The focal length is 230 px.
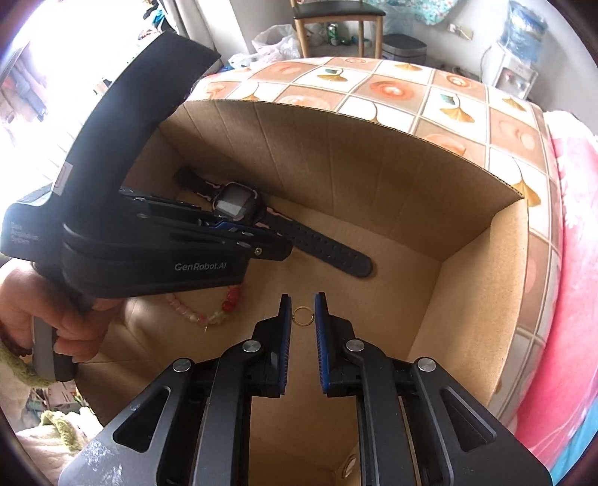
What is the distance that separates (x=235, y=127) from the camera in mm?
140

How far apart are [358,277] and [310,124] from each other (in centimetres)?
11.7

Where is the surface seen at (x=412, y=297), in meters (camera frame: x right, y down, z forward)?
(0.084, 0.040, 0.164)

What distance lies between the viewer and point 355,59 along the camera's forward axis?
0.30 m

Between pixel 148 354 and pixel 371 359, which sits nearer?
pixel 371 359

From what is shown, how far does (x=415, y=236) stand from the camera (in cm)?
15.9

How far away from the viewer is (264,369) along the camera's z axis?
67 millimetres

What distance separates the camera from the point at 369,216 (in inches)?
6.62

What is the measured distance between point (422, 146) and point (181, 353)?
240 millimetres

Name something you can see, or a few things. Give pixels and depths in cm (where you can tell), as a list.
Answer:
- tiled counter (392, 90): 24.9 cm
- pink bed cover (576, 231)
- chair (336, 15)
- water dispenser (519, 41)

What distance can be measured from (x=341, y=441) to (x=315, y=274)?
0.14 meters

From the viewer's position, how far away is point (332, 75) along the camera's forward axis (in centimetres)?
27.9

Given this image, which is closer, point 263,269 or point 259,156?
point 259,156

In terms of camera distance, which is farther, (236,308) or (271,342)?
(236,308)

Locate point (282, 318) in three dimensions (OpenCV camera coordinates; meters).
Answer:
(-0.010, 0.030, 0.094)

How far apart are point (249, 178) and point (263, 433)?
0.744ft

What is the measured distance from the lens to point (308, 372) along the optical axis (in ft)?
0.52

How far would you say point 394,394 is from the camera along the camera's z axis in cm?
5.2
